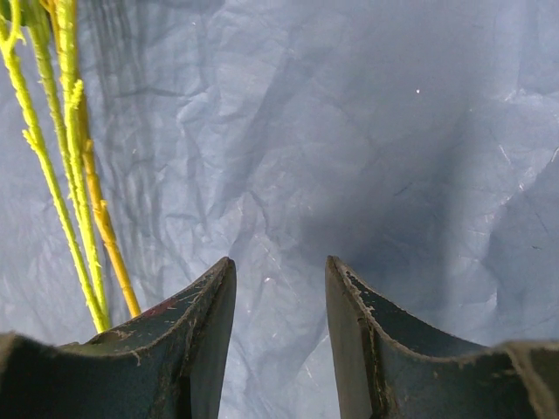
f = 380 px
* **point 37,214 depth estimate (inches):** 11
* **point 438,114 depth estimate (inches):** 5
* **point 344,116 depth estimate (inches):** 6
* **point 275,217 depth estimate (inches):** 7
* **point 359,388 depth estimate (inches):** 3
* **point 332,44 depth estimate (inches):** 6
